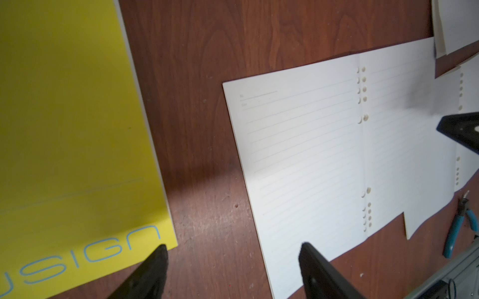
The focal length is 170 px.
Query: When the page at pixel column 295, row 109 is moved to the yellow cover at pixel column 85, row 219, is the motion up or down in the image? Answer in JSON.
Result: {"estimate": "down"}
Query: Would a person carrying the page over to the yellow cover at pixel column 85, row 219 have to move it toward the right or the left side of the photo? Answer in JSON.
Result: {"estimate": "left"}
